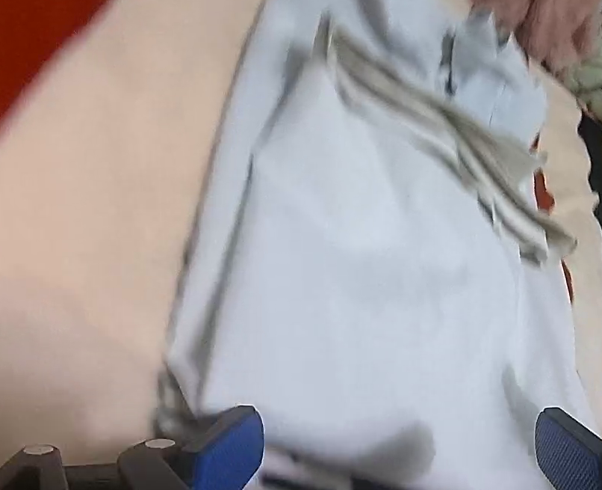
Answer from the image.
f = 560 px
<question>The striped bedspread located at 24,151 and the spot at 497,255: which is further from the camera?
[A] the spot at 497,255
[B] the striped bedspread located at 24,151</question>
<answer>[A]</answer>
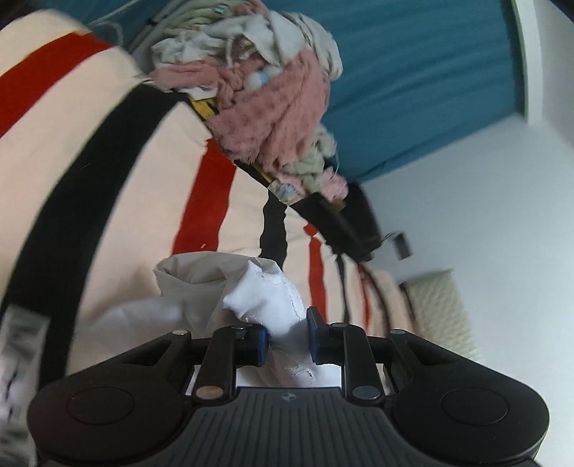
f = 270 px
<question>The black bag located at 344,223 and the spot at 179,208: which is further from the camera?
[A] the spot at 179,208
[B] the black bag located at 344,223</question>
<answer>[B]</answer>
